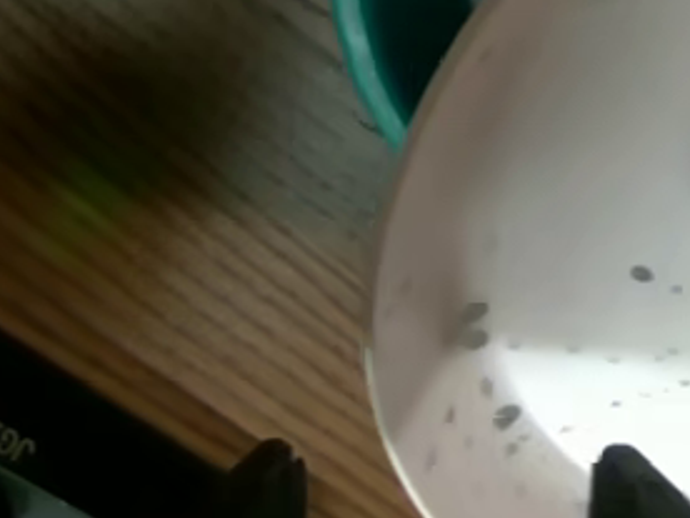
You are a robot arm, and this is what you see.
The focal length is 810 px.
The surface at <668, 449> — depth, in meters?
Approx. 0.136 meters
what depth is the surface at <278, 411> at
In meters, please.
Approx. 0.192 meters
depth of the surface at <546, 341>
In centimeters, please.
Approx. 12.3 centimeters
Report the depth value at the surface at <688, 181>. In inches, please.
Approx. 3.9 inches
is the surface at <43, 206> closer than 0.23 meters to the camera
Yep
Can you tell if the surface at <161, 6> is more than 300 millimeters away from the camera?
Nope
